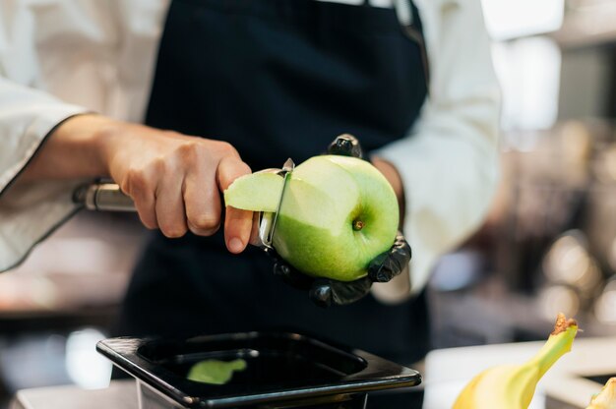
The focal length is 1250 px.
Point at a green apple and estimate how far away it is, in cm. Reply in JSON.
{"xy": [325, 214], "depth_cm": 76.6}
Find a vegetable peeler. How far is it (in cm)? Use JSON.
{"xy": [124, 203], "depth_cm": 86.1}
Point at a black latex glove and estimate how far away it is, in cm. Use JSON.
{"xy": [346, 288], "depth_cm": 79.6}
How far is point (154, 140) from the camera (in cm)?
84.8
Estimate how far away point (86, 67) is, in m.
1.17
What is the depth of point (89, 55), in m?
1.15
